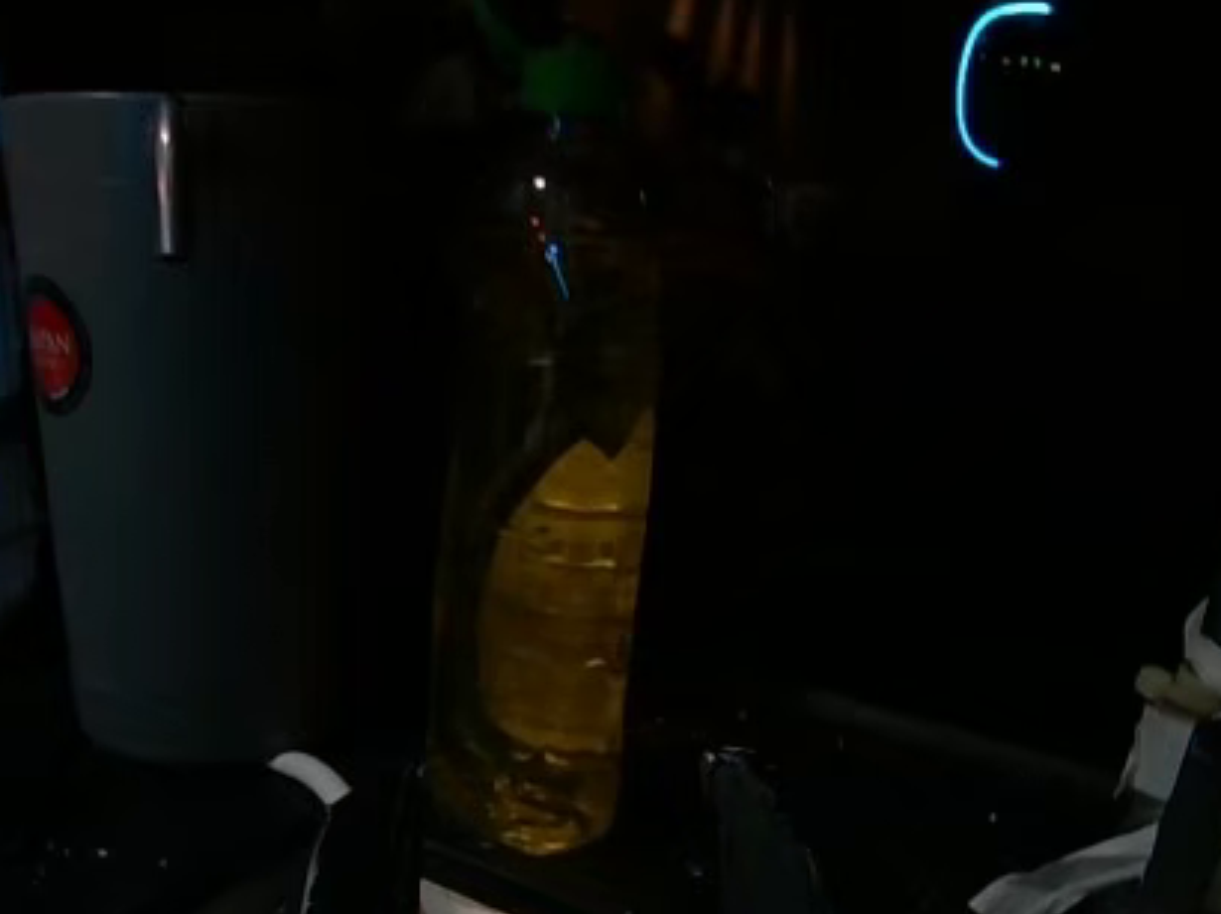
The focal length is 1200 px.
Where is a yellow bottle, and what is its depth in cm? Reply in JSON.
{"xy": [537, 590], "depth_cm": 42.1}
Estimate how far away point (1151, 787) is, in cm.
32.9
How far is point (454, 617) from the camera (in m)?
0.45
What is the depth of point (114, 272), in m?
0.40
